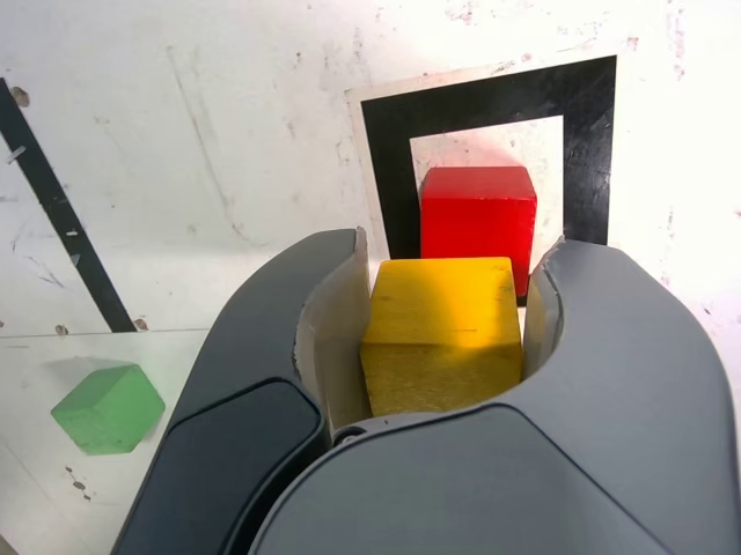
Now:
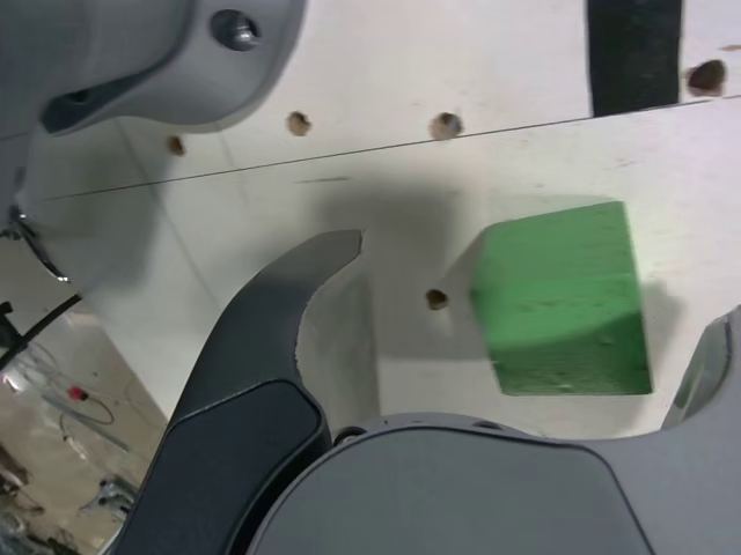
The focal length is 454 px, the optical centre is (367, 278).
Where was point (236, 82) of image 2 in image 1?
out of view
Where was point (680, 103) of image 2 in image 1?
[137, 331]
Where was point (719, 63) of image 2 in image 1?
[141, 320]
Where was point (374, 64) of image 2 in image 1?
[21, 303]
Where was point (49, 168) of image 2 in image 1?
out of view
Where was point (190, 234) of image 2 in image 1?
out of view
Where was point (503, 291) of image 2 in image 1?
[61, 412]
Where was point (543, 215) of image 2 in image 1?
[112, 368]
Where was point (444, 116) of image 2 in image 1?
[57, 326]
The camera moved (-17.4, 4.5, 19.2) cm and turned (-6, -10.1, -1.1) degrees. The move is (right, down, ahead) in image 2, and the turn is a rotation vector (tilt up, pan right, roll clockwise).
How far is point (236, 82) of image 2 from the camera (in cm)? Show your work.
In image 1: out of view, so can't triangulate
Depth by eye ≈ 14.1 cm
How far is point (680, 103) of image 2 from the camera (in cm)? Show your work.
In image 1: (137, 331)
Lens distortion: small
Without the rotation = (137, 331) rotated by (6, 10.1, 1.1) degrees = (231, 278)
Shift in x = 231 − 680 = -449 px
Pixels from centre = 231 − 367 = -136 px
Depth = (focal length × move right − pixels from centre × move ahead) ÷ shift = (454 × (-17.4) − (-136) × 19.2) ÷ (-449) = (-7899.6 − (-2611.2)) ÷ (-449) = -5288.4 ÷ (-449) = 11.8 cm
